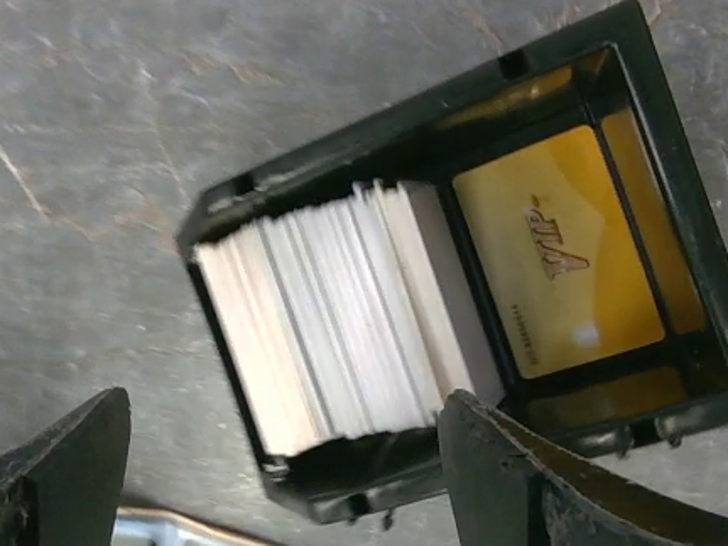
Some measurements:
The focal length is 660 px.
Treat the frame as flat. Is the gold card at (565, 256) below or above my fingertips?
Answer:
Above
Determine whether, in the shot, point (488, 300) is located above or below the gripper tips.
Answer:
Above
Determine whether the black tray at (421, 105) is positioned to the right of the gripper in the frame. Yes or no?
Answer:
Yes
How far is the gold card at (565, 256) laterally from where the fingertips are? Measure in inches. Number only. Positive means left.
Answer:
-4.3
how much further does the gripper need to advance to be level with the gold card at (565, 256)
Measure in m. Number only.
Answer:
0.099
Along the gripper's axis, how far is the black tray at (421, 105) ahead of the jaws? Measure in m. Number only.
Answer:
0.096
